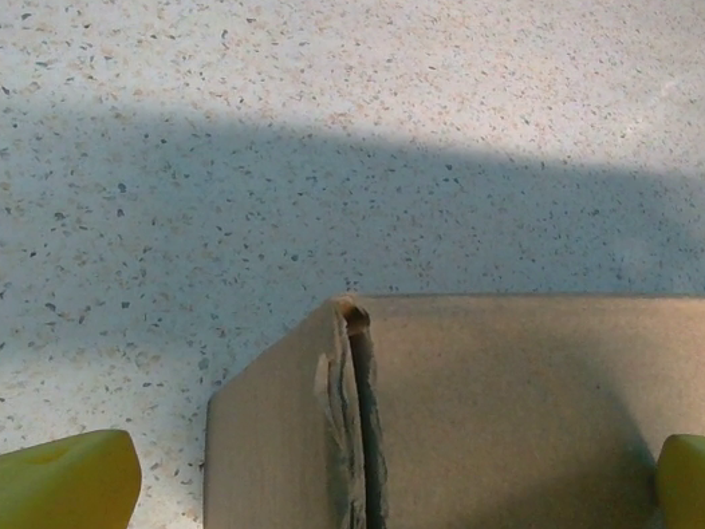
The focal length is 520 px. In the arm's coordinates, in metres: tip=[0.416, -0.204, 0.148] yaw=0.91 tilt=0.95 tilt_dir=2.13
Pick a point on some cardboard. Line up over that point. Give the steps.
Cardboard: pixel (421, 442)
Spot straight below the gripper: (394, 462)
Offset right in the image ≈ -0.005 m, after correcting for the viewing angle (in raw pixels, the point is right of the landing spot)
Offset up in the image ≈ 0.003 m
Image right, in the arm's axes = (cos(yaw), sin(yaw)) = (cos(0.91), sin(0.91)) = (0.614, 0.790)
Image up, in the arm's axes = (-sin(yaw), cos(yaw)) = (-0.790, 0.614)
Move = offset right * image right + offset up * image up = -0.005 * (0.614, 0.790) + 0.003 * (-0.790, 0.614) = (-0.005, -0.002) m
Goal = tip + move = (0.416, -0.204) + (-0.005, -0.002) = (0.411, -0.206) m
Length of the move = sqrt((-0.005)^2 + (-0.002)^2) = 0.005 m
Already lined up (within 0.02 m)? 0.005 < 0.02, so yes
